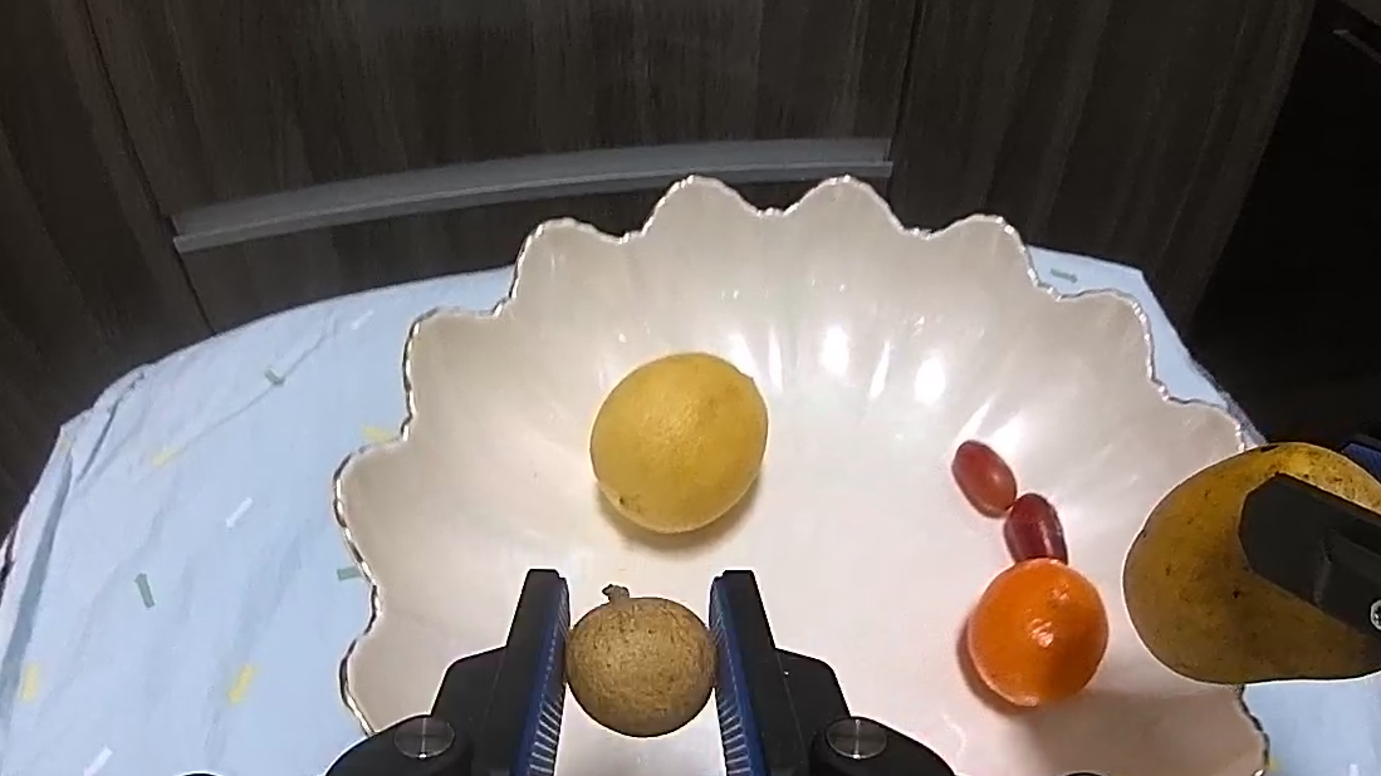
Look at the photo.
To slide the light blue cloth at (176, 607) to the nearest side edge of the photo, which way should it move, right or left? Answer: left
Would a line sliding down from the top of the photo reach the small round brown fruit at (636, 657) before the lemon at (679, 436)? Answer: no
Pulling the light blue cloth at (176, 607) to centre it in the picture: is the trailing edge its left or right side? Answer: left
